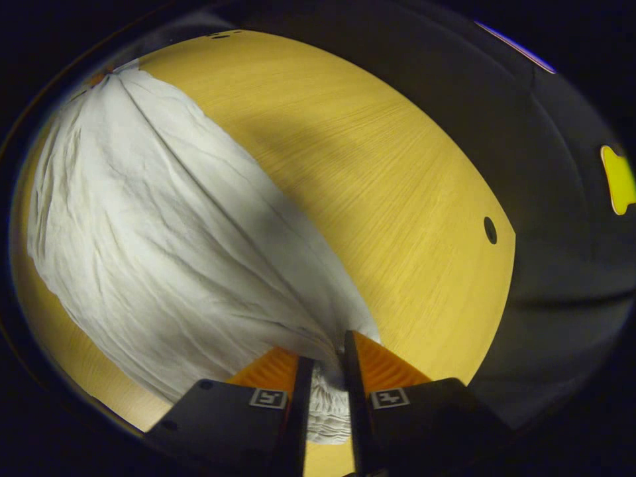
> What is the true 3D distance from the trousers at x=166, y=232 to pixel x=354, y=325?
5.9 inches
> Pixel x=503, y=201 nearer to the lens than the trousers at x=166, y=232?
no
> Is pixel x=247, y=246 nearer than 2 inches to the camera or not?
no
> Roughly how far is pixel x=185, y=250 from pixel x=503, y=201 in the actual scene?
20.8 inches
